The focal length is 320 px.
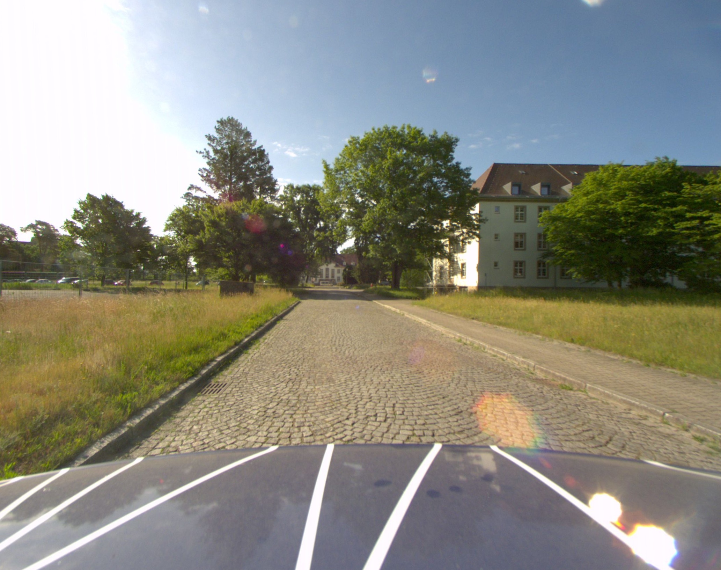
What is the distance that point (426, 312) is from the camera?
684 inches

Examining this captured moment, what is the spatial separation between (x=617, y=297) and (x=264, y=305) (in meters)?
22.9

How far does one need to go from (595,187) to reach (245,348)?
37.3 m

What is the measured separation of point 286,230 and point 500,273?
2693 centimetres

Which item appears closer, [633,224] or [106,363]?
[106,363]

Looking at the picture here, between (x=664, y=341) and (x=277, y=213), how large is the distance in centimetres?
3443

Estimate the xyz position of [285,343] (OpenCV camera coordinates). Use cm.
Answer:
(-224, 169, 905)

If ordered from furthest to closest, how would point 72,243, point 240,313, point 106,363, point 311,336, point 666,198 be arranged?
point 72,243
point 666,198
point 240,313
point 311,336
point 106,363

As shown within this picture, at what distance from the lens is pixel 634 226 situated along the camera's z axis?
33725mm

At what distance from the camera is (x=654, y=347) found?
727 cm

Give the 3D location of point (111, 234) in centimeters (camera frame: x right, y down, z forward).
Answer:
(-3002, -610, 3540)

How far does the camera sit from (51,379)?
12.3 ft

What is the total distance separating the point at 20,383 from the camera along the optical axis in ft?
12.2

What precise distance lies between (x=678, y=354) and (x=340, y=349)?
6.55 meters

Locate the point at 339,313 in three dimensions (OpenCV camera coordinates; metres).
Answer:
(-1.19, 1.47, 16.28)

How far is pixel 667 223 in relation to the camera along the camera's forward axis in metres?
28.2

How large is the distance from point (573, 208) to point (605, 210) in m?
2.55

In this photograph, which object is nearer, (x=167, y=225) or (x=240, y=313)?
(x=240, y=313)

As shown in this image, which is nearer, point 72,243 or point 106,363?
point 106,363

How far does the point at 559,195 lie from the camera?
4296 cm

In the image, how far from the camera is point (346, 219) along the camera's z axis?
3536 centimetres

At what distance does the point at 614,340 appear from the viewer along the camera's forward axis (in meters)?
7.92

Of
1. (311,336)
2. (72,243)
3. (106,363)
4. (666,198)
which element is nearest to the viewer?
(106,363)
